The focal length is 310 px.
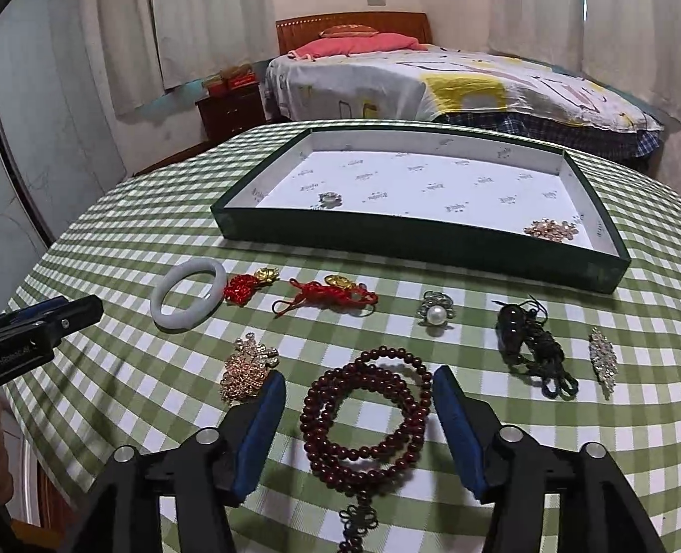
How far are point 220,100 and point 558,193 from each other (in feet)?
7.237

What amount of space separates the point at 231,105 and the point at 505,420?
7.610 ft

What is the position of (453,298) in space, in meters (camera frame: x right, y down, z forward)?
(0.071, 0.013, 0.184)

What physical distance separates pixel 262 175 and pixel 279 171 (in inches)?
1.28

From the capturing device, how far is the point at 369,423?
135 mm

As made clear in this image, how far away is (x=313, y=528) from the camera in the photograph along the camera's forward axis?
10.0 centimetres

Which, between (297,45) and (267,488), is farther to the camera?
(297,45)

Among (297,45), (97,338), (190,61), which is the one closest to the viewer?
(97,338)

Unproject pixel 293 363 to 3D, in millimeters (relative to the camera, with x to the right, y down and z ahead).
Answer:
(-27, 49, 166)

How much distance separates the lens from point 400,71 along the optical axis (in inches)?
22.15

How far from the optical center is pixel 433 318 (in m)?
0.163

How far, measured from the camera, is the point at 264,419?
88 mm

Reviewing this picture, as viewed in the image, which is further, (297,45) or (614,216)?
(297,45)

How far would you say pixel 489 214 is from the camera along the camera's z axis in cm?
24.2

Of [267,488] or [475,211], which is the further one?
[475,211]

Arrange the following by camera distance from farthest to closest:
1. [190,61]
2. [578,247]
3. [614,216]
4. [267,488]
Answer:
1. [190,61]
2. [614,216]
3. [578,247]
4. [267,488]

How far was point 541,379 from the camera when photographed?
133 millimetres

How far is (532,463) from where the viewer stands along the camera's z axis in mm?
55

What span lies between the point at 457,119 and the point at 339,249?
0.493m

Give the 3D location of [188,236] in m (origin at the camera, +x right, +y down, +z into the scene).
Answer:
(-0.157, -0.043, 0.289)

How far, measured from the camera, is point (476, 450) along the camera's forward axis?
0.065m

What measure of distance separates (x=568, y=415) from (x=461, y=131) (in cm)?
32.1

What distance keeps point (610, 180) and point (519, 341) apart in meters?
0.374
